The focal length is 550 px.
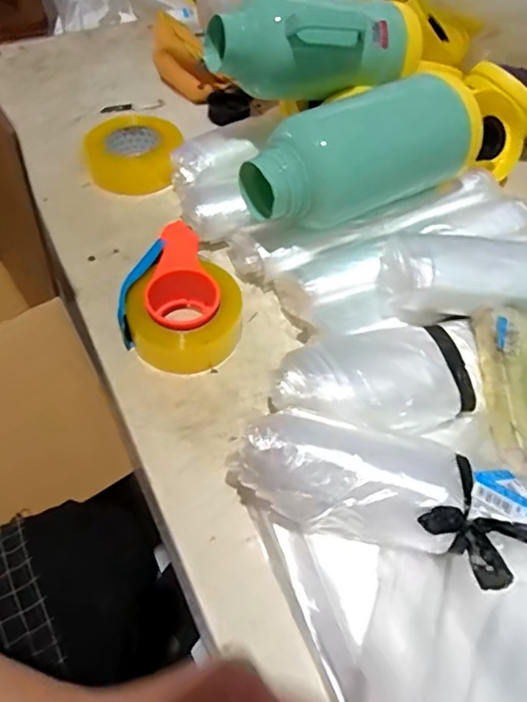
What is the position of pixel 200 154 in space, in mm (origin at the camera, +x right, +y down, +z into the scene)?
(-85, -266, 712)

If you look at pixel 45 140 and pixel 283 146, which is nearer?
pixel 283 146

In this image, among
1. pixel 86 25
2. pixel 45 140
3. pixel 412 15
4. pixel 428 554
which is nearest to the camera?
pixel 428 554

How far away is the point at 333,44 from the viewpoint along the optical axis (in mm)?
638

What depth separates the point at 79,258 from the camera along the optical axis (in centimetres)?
65.8

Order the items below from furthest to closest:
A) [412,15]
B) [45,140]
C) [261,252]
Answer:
1. [45,140]
2. [412,15]
3. [261,252]

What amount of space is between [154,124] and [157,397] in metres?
0.427

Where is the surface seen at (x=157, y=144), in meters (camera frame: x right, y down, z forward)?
(-0.150, -0.295, 0.746)

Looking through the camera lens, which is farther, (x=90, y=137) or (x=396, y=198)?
(x=90, y=137)

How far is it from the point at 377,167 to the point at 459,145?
0.098 meters

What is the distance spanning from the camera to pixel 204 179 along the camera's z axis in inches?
27.59

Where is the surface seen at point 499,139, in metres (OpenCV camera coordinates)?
(0.317, -0.290, 0.748)

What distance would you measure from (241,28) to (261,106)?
25.6cm

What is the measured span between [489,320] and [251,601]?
333 mm

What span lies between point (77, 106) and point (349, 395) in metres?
0.704

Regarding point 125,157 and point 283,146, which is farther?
point 125,157

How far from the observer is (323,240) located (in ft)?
2.111

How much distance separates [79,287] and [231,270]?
0.616ft

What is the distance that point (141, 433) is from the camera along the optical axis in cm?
53.8

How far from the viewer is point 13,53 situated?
3.013ft

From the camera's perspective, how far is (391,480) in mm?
433

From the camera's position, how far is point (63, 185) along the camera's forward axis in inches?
29.43

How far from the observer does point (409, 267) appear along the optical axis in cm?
53.0
